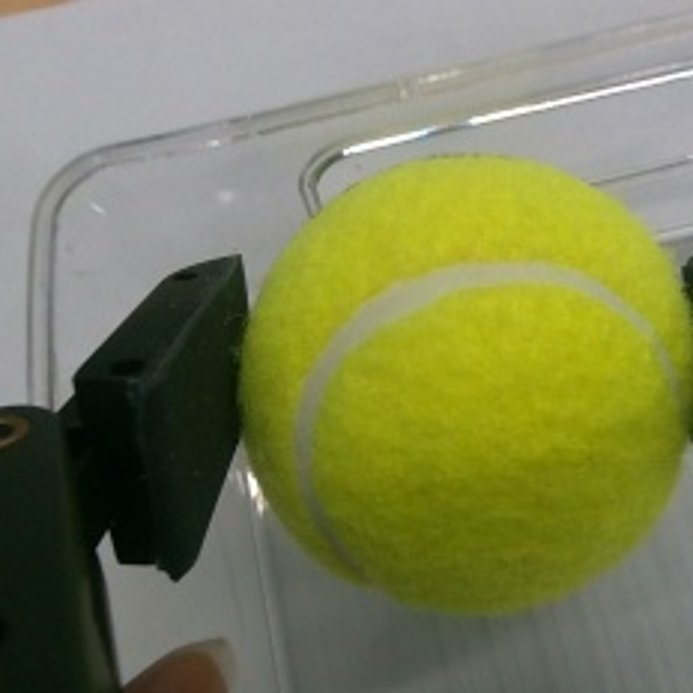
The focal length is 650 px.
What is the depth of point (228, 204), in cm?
18.3
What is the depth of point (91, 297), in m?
0.176
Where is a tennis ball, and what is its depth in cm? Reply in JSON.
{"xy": [467, 377], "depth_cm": 7.9}
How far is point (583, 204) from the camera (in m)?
0.090
